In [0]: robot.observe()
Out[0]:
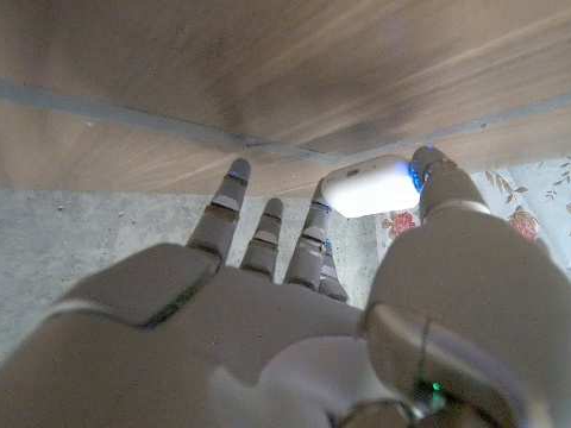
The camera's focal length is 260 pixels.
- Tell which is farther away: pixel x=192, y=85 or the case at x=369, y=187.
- the case at x=369, y=187
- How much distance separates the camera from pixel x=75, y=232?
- about 30.3 cm
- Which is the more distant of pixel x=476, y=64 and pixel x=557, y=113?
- pixel x=557, y=113
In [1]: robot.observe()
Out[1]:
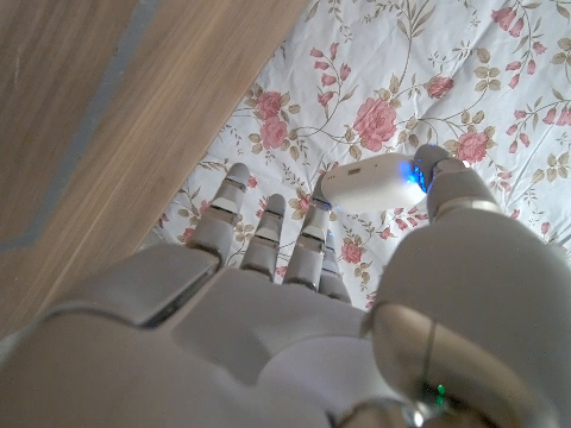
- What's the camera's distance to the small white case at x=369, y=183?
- about 12.8 cm
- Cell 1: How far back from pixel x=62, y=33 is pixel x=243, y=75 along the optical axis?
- about 22.6 cm
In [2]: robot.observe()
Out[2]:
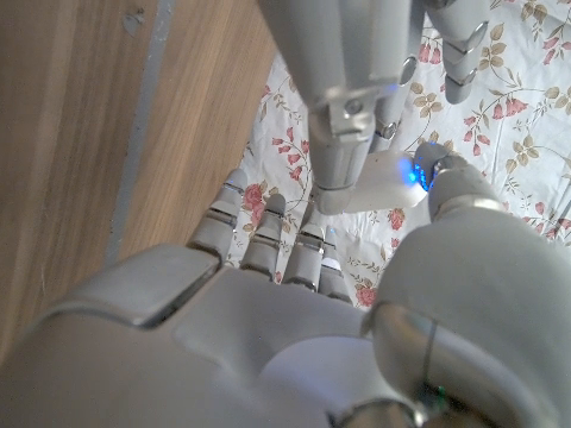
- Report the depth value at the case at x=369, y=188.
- about 13.0 cm
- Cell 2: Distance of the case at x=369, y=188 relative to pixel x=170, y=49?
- about 26.6 cm
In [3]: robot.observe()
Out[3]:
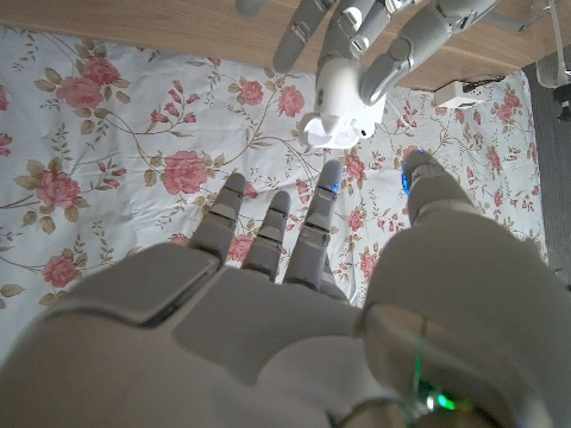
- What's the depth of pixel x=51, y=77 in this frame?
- about 50.5 cm
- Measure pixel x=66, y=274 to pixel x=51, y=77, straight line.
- about 30.3 cm
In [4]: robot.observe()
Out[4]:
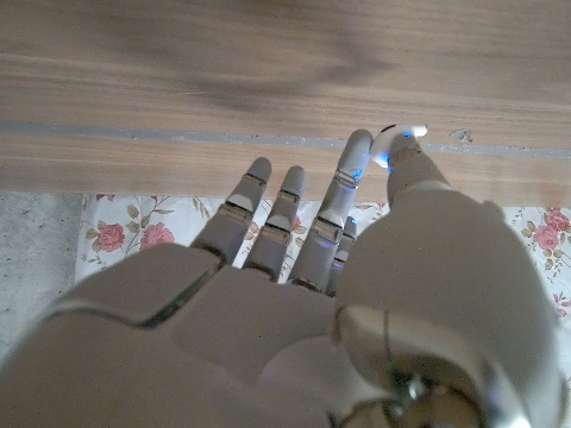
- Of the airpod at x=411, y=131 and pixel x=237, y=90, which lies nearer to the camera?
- the airpod at x=411, y=131
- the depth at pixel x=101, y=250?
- about 53.9 cm
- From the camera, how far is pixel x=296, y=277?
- about 11.7 cm
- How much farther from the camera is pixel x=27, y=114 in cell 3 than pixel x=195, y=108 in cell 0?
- 37.0 cm
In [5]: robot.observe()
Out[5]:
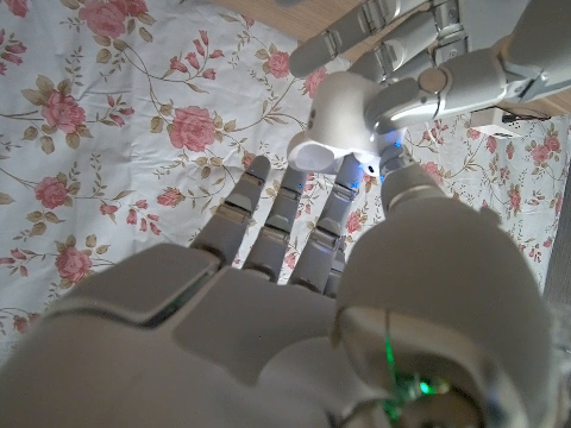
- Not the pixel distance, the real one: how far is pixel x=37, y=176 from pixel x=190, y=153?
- about 23.9 cm
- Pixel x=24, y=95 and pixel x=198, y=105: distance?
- about 24.9 cm
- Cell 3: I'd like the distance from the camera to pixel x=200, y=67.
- about 56.6 cm
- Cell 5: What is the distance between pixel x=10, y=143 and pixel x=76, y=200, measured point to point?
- about 11.2 cm
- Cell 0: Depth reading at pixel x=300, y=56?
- about 9.0 cm
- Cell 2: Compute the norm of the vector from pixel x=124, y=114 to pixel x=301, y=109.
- about 32.6 cm
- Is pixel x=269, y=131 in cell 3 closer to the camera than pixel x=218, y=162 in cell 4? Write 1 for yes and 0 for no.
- 0
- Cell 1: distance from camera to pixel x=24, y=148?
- about 25.6 cm
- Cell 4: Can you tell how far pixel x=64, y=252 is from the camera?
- about 63.8 cm
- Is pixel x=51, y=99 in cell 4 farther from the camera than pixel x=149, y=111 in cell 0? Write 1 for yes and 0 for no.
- 1
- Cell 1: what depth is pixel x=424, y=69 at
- about 43.4 cm
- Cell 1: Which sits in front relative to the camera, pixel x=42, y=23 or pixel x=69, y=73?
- pixel x=42, y=23
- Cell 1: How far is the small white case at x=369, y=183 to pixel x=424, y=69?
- about 42.4 cm
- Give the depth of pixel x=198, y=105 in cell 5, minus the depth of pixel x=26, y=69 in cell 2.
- 34.0 cm
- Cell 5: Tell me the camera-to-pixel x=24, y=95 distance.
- about 48.8 cm
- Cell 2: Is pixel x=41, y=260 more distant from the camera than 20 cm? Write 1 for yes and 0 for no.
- 1
